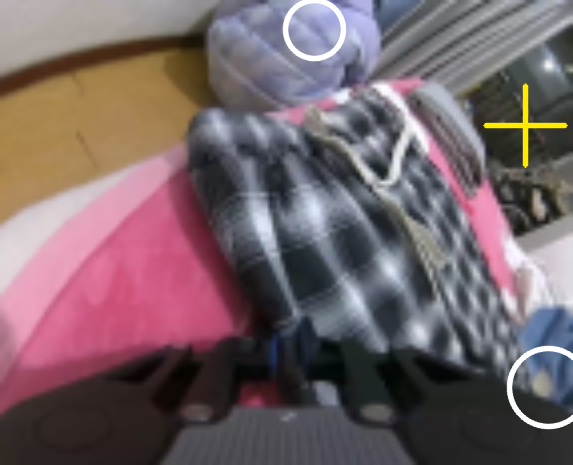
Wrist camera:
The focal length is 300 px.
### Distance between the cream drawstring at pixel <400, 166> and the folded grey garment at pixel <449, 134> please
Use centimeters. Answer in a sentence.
I'd say 33.2 cm.

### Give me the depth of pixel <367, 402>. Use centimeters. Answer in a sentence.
I'd estimate 6.2 cm.

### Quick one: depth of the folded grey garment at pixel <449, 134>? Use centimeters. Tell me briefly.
52.5 cm or so.

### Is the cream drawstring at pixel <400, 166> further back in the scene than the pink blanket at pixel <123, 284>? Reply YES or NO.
YES

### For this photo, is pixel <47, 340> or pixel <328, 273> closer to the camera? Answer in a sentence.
That would be pixel <47, 340>.

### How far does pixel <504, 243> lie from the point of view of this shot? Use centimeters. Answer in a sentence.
I'd estimate 68.0 cm.

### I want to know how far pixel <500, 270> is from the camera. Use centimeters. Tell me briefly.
55.3 cm or so.

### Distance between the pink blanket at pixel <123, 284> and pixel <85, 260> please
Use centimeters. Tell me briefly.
Looks like 2.2 cm.

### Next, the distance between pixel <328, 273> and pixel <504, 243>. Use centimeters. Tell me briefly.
Just about 75.7 cm.

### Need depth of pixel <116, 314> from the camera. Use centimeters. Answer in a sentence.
It's roughly 11.6 cm from the lens.

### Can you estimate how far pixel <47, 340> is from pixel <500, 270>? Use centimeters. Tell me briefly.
Roughly 74.0 cm in a straight line.

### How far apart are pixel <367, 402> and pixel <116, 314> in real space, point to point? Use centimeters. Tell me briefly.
Estimated: 10.9 cm.

